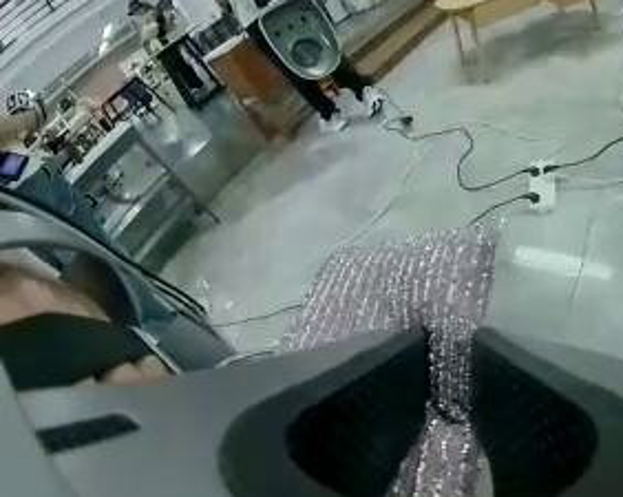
| 3D dist pixel (x=177, y=275) to pixel (x=407, y=162) (m) | 1.5 |
| closer to camera (pixel (x=177, y=275) vs pixel (x=407, y=162)) | pixel (x=407, y=162) |
| nearer the camera, pixel (x=551, y=235) or pixel (x=228, y=314) | pixel (x=551, y=235) |
